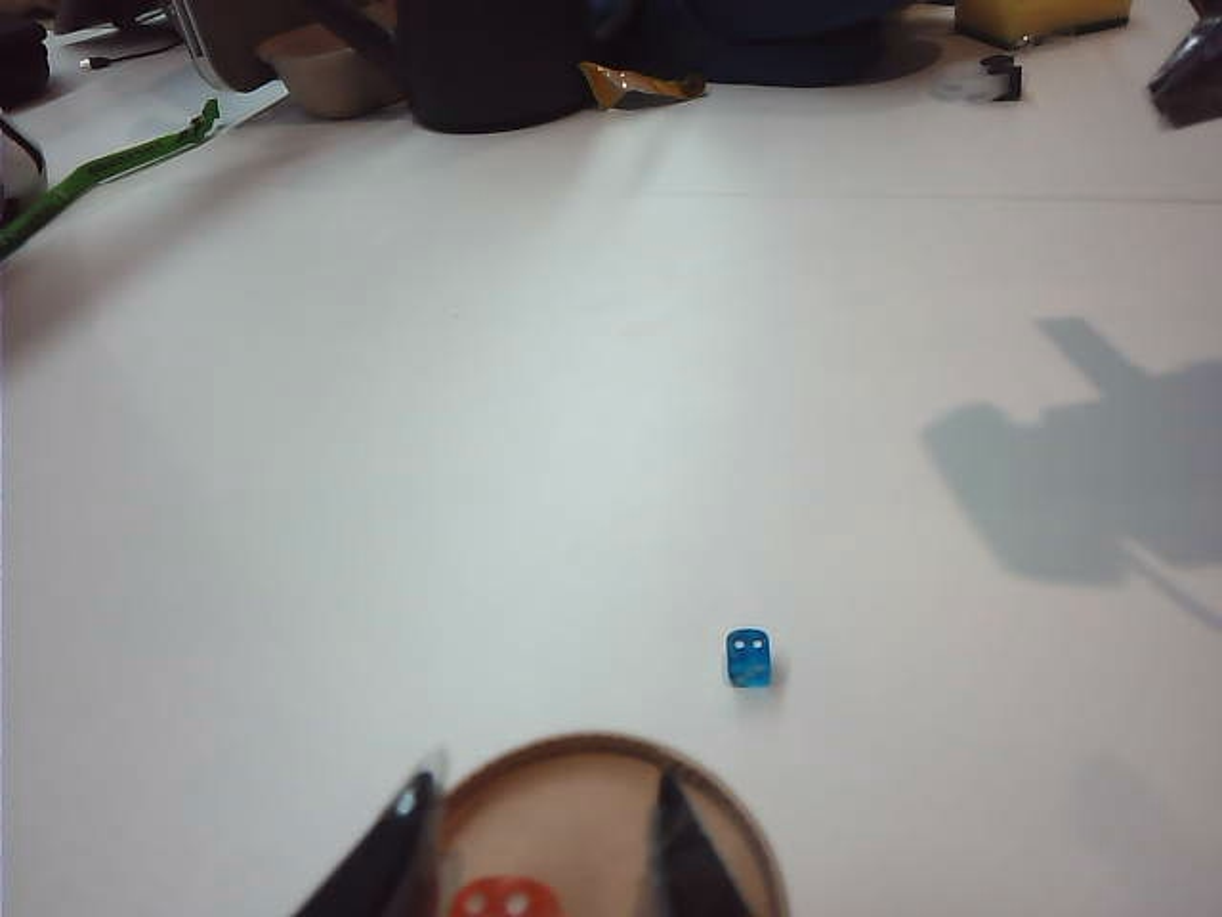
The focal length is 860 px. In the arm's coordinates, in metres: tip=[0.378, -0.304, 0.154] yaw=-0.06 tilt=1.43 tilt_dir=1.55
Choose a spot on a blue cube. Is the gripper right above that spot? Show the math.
Blue cube: pixel (749, 650)
Going straight down, the gripper lands at: (589, 907)
Offset right in the image: about 0.021 m
Offset up in the image: about 0.103 m
Image right, in the arm's axes = (cos(yaw), sin(yaw)) = (cos(-0.06), sin(-0.06)) = (0.998, -0.060)
Image up, in the arm's axes = (-sin(yaw), cos(yaw)) = (0.060, 0.998)
Move = offset right * image right + offset up * image up = 0.021 * (0.998, -0.060) + 0.103 * (0.060, 0.998) = (0.027, 0.102) m
Goal = tip + move = (0.378, -0.304) + (0.027, 0.102) = (0.405, -0.202) m
Length of the move = sqrt(0.027^2 + 0.102^2) = 0.106 m
Lined up (within 0.02 m)? 0.106 >= 0.02, so no
